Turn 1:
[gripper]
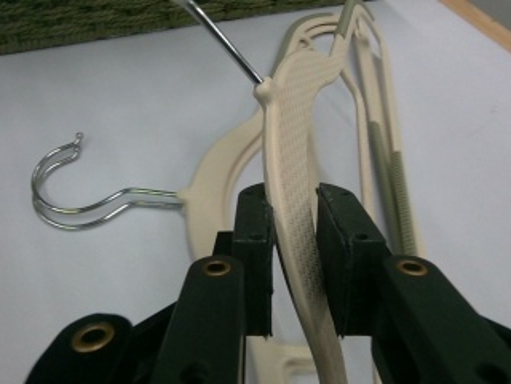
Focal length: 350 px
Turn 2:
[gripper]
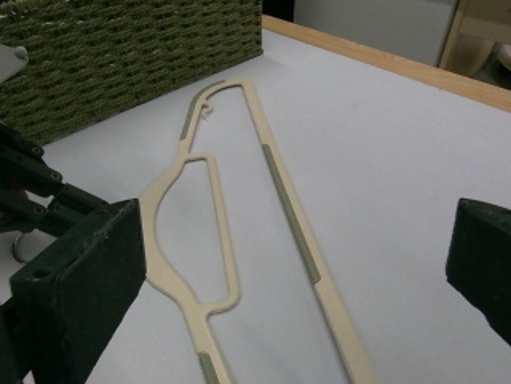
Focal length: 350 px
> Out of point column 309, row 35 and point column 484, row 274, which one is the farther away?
That's point column 309, row 35.
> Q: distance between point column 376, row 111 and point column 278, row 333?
They're about 25.6 cm apart.
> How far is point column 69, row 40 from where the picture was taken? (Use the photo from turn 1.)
Its depth is about 24.6 cm.
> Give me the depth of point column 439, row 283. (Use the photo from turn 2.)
About 21.1 cm.
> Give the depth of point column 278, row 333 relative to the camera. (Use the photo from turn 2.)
19.5 cm or so.
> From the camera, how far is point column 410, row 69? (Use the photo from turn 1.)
Depth: 29.4 cm.
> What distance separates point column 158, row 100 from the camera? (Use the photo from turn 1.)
Point column 158, row 100 sits about 23.0 cm away.
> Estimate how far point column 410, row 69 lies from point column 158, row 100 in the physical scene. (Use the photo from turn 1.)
Best guess: 21.2 cm.
